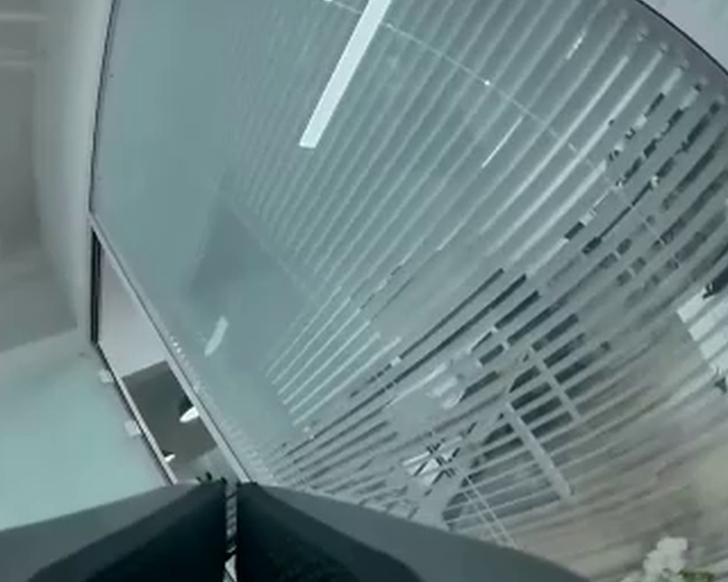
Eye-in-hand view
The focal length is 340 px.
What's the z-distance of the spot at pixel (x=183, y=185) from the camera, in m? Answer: 0.677 m
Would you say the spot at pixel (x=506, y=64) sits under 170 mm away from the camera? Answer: no
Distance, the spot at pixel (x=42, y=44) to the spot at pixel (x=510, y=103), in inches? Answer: 75.4 in
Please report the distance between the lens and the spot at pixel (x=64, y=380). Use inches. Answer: 51.8 in
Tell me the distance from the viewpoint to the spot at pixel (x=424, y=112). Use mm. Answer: 412 mm
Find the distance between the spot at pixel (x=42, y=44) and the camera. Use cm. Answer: 94.8 cm
